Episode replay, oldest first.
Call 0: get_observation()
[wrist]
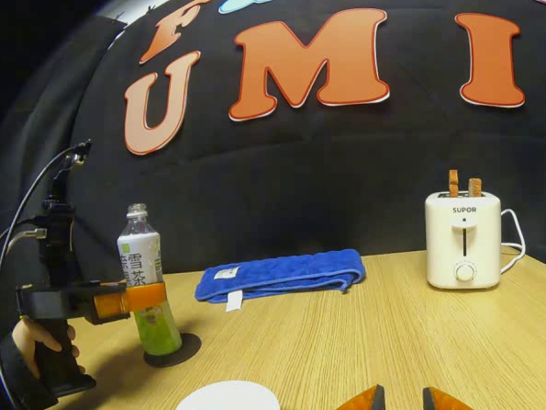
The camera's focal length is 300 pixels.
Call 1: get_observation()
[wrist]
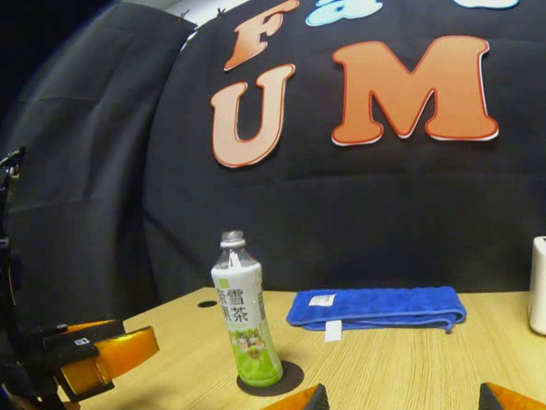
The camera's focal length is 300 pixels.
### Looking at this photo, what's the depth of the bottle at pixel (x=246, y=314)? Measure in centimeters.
33.4 centimetres

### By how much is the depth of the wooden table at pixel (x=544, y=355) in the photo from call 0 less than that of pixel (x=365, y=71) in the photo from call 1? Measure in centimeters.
53.6 centimetres

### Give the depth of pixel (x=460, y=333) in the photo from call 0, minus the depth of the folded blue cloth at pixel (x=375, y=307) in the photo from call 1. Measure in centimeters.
-28.0 centimetres

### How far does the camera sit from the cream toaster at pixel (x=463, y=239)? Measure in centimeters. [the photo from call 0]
38.8 centimetres

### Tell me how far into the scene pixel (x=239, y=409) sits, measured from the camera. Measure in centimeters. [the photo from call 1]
29.0 centimetres

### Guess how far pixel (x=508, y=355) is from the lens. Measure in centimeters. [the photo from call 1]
27.2 centimetres

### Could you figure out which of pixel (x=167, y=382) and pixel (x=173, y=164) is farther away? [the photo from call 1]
pixel (x=173, y=164)

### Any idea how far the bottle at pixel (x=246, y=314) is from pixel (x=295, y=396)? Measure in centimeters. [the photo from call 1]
22.2 centimetres

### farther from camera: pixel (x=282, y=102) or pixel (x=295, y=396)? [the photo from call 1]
pixel (x=282, y=102)

